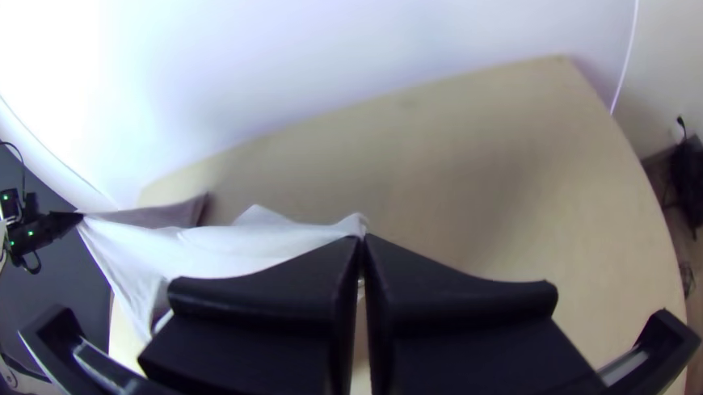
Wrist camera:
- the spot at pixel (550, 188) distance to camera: 0.27 metres
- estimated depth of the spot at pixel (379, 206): 0.36 metres
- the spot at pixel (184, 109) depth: 0.50 metres
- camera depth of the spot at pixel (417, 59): 0.42 metres
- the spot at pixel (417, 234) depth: 0.32 metres
